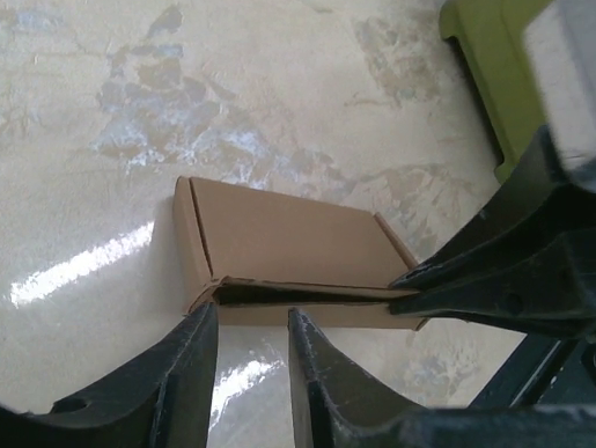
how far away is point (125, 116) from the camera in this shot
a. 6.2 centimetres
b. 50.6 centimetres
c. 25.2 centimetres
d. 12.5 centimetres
c

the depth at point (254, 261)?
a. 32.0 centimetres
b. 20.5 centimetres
b

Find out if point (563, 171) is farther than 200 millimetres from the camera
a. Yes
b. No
b

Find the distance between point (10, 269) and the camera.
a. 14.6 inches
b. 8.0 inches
b

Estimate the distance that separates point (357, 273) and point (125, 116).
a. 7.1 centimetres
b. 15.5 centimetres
b

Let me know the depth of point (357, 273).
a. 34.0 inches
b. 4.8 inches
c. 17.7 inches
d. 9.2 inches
d

